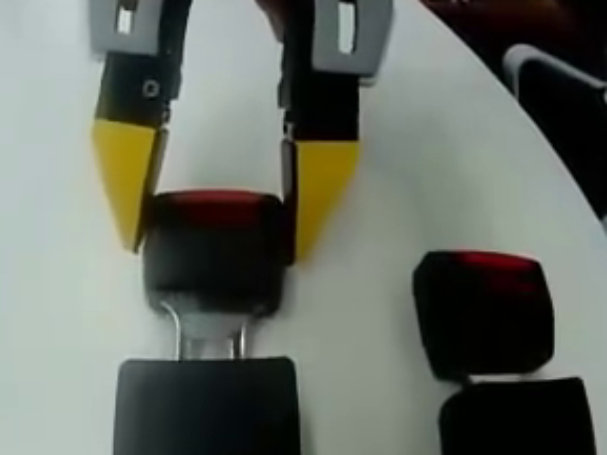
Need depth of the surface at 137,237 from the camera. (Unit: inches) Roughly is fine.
It's about 6 inches away.
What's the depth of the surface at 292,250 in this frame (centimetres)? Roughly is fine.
16 centimetres, roughly.
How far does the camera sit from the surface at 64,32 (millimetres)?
It's roughly 321 millimetres from the lens.
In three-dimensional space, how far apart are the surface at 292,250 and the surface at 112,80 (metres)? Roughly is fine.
I get 0.09 metres.
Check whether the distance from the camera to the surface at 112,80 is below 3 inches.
no
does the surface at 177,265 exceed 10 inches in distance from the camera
no
